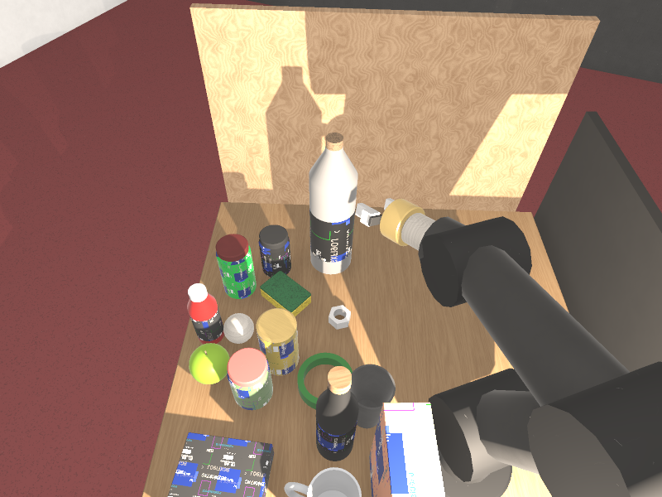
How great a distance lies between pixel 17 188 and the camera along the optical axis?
2.26m

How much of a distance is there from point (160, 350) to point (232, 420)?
3.417ft

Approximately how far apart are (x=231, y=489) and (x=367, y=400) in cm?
25.7

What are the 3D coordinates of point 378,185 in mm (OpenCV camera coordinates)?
(122, -160, 1180)

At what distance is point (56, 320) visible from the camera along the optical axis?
5.803 ft

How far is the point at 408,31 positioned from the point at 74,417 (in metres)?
1.54

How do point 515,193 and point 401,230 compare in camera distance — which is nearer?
point 401,230

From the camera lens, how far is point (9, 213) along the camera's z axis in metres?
2.14

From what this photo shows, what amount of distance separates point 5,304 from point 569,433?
2067 mm

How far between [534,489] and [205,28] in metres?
0.99

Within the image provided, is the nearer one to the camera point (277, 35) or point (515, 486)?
point (515, 486)

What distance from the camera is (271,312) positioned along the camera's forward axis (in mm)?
759

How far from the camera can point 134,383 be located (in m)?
1.61

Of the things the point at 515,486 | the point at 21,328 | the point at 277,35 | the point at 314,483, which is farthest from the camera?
the point at 21,328

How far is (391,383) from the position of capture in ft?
2.31

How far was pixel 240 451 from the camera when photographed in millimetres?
688

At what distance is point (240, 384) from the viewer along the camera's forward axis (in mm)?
704

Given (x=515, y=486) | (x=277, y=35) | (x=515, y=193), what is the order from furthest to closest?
(x=515, y=193) → (x=277, y=35) → (x=515, y=486)

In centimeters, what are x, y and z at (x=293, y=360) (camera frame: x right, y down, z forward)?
(-6.5, 19.4, 79.5)

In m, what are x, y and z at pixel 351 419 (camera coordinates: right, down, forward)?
(0.027, 0.231, 0.621)

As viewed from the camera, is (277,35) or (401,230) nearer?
(401,230)

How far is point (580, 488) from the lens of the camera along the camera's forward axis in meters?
0.36

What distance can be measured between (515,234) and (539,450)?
1.056 feet
